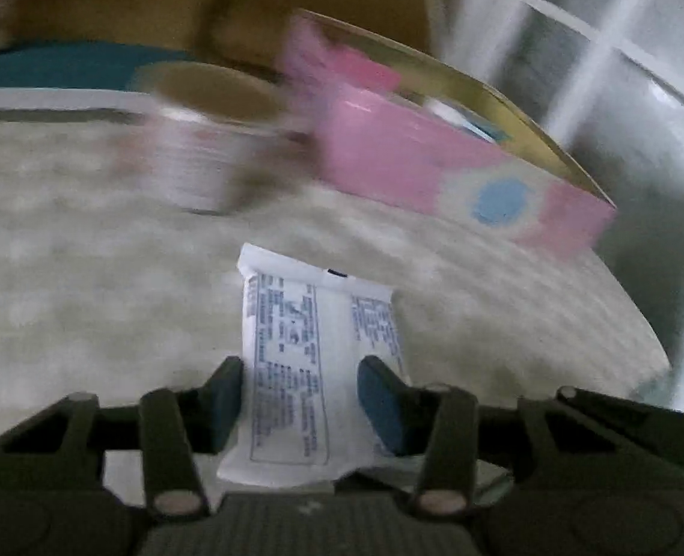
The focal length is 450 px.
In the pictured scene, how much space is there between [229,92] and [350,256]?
0.109 m

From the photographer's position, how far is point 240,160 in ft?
0.673

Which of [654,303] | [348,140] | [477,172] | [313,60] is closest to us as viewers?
[348,140]

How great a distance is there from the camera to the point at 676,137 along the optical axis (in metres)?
0.427

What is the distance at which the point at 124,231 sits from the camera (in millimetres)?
186

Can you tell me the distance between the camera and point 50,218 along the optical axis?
170mm

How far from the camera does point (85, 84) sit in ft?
0.897

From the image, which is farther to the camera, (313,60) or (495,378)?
(313,60)

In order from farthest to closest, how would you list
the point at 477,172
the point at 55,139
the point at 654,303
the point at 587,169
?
the point at 587,169 → the point at 654,303 → the point at 477,172 → the point at 55,139

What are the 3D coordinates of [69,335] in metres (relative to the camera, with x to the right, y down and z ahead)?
(-0.097, 0.022, 0.138)

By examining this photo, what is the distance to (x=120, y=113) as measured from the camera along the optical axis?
25.6cm

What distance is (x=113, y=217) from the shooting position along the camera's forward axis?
0.189 m

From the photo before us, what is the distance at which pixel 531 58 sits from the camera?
0.613 m

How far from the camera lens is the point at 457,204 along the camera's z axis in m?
0.321

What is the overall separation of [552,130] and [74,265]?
60.9 centimetres

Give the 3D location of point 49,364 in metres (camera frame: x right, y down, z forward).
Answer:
(-0.099, 0.031, 0.127)

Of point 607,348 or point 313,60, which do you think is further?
point 313,60

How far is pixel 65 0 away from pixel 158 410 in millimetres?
495

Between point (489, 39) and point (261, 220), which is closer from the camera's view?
point (261, 220)

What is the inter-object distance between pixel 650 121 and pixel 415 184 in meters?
0.407

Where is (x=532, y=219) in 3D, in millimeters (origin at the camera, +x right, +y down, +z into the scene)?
(159, -47, 347)

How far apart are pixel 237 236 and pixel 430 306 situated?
10.9cm

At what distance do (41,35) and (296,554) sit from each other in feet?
1.773
